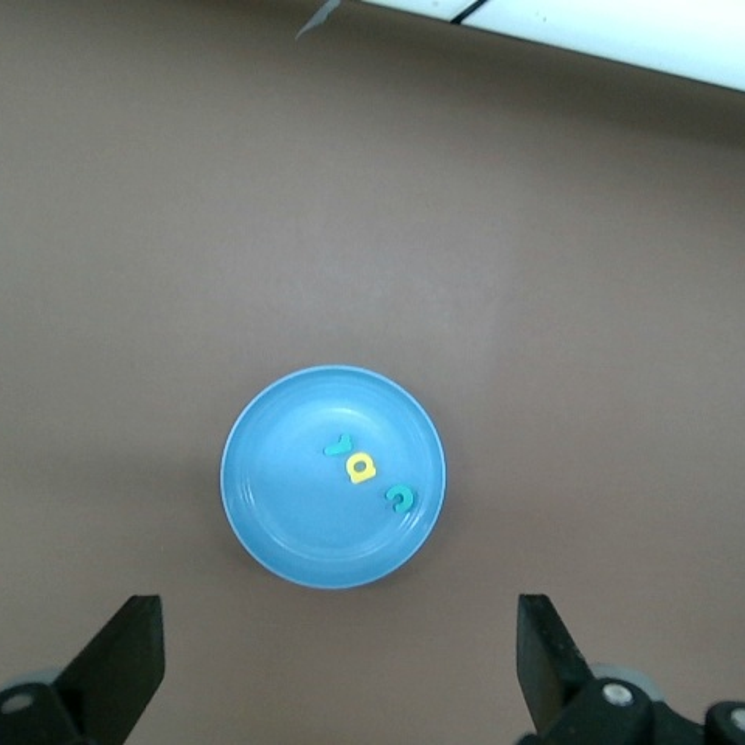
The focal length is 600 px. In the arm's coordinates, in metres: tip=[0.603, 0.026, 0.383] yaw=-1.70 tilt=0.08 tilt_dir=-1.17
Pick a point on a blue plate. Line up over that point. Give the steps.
Blue plate: pixel (332, 466)
Going straight down, the gripper lands at: (341, 427)
Offset right in the picture ≈ -0.009 m
Offset up in the picture ≈ -0.035 m
Picture right, in the arm's axes = (cos(yaw), sin(yaw)) = (cos(-1.70), sin(-1.70)) = (-0.129, -0.992)
Picture up, in the arm's axes = (-sin(yaw), cos(yaw)) = (0.992, -0.129)
Move = offset right × picture right + offset up × picture up = -0.009 × (-0.129, -0.992) + (-0.035) × (0.992, -0.129) = (-0.034, 0.013) m
New position = tip + move = (0.603, 0.026) + (-0.034, 0.013) = (0.569, 0.039) m
Length of the move = √((-0.034)² + 0.013²) = 0.036 m
Lined up before moving (within 0.02 m)? 0.036 ≥ 0.02, so no
